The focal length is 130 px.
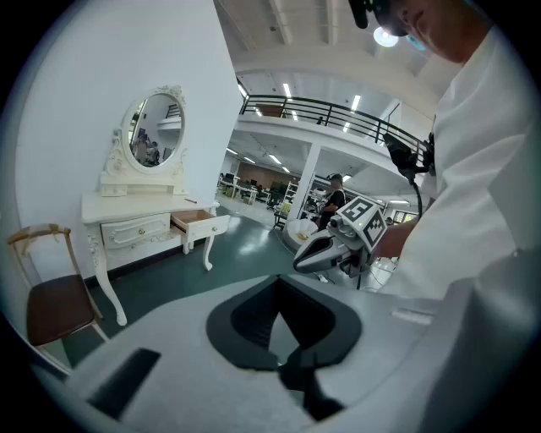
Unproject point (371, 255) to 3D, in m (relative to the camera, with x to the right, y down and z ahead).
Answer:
(0.185, 0.077, 0.200)

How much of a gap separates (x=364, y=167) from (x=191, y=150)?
4064 millimetres

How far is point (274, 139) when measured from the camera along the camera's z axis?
3.639 m

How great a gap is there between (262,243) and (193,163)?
5.890 feet

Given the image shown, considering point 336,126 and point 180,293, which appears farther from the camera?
point 336,126

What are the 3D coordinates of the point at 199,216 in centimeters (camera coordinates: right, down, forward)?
(-64.9, 0.7, 102.3)

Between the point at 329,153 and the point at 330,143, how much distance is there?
0.566m

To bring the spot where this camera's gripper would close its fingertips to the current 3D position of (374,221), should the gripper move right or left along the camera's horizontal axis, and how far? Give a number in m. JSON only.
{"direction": "right", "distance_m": 0.162}

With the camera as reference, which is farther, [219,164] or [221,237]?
[221,237]

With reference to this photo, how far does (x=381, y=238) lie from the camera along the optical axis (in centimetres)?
20.4

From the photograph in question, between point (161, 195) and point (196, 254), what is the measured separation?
930 millimetres

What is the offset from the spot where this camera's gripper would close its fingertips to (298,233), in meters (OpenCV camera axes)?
(0.547, 0.351, 2.608)

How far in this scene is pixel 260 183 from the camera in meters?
6.112

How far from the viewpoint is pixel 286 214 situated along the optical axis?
12.711 feet

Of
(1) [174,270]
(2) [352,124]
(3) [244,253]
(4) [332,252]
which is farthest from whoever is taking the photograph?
(2) [352,124]

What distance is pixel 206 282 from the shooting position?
44.41 inches

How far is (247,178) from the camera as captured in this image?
20.333 feet

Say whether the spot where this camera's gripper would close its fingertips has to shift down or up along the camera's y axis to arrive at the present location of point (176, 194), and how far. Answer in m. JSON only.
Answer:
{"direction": "up", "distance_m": 0.233}

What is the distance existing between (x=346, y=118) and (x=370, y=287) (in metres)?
4.003

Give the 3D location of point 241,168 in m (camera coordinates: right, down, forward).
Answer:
(-1.593, -2.327, 6.042)

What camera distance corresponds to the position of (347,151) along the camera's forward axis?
261.2 cm

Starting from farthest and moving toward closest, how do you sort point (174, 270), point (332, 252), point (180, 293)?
1. point (174, 270)
2. point (180, 293)
3. point (332, 252)

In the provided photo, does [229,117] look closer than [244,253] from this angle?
Yes

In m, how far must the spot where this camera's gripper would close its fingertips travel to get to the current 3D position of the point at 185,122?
1.405

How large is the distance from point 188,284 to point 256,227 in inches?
90.54

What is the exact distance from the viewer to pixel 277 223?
12.437 ft

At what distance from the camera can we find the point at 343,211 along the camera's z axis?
23.6cm
